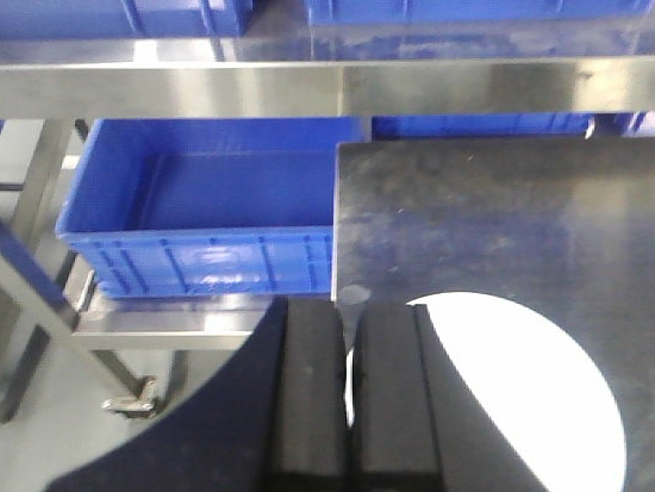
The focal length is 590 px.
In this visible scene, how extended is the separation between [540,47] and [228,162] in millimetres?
745

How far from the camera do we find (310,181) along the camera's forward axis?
107.9cm

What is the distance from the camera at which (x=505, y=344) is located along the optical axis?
0.439 metres

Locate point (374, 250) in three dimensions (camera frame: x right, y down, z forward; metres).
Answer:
(0.039, 0.004, 0.492)

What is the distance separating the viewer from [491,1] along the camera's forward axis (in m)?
0.487

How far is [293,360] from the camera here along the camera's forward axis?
97 mm

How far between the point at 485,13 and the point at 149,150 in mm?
785

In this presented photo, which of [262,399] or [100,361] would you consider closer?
[262,399]

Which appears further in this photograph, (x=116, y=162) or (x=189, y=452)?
(x=116, y=162)

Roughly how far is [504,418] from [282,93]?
0.307 metres

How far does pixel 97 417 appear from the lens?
127.1cm

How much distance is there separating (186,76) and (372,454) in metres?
0.458

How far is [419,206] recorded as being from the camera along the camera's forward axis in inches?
20.25

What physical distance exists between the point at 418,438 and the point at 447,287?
397 millimetres

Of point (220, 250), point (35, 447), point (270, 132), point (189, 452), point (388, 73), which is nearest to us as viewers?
point (189, 452)

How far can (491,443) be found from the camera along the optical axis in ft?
0.256

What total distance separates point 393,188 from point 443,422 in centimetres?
45.4

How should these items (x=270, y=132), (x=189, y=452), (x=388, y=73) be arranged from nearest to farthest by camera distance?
(x=189, y=452)
(x=388, y=73)
(x=270, y=132)

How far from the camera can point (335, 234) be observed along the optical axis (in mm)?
506

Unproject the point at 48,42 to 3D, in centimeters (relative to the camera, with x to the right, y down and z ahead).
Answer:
(-24.1, -17.6, 50.5)

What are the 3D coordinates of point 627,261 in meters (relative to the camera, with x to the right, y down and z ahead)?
(0.238, 0.012, 0.471)

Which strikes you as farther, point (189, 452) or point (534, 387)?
point (534, 387)

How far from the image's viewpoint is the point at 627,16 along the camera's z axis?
0.493 meters
